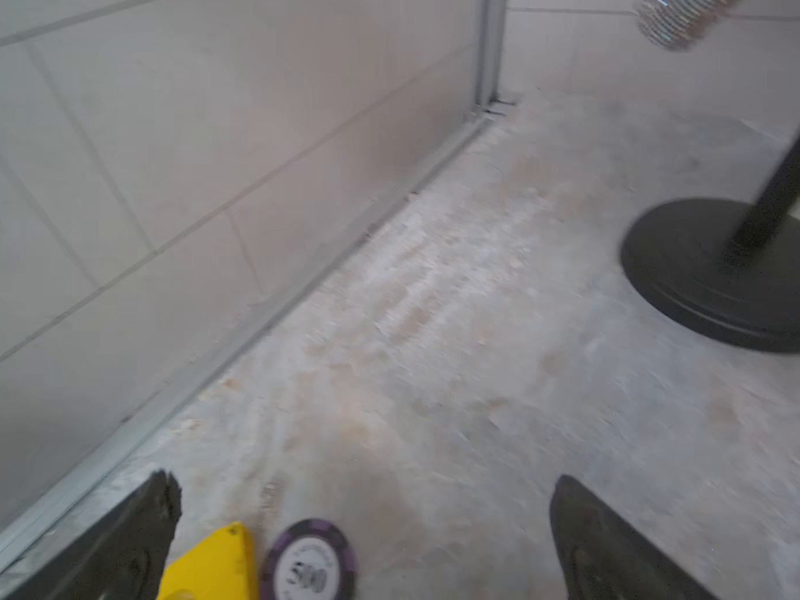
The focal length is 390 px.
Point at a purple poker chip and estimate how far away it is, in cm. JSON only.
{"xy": [311, 564], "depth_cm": 15.8}
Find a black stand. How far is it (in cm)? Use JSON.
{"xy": [742, 277], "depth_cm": 22.9}
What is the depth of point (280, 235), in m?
0.306
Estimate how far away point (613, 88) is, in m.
0.430
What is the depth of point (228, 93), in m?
0.236
